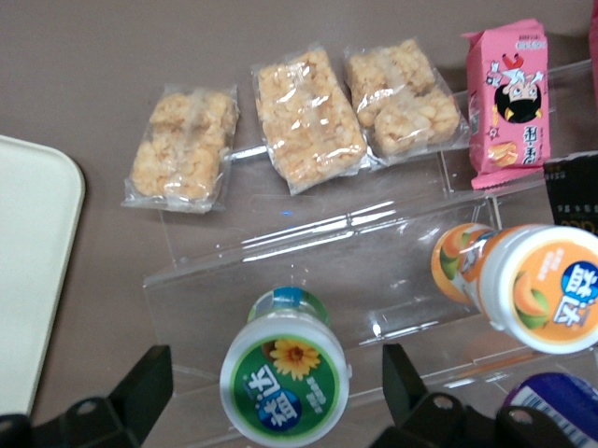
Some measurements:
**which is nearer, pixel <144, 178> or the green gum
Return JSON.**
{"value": "green gum"}

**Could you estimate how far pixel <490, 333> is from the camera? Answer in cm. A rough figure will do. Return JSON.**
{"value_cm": 32}

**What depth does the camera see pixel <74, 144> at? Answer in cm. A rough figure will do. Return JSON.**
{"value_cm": 31}

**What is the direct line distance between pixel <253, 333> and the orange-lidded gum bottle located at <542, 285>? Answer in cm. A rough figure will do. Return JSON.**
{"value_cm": 12}

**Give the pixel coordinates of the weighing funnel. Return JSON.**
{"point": null}

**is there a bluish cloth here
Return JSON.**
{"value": false}

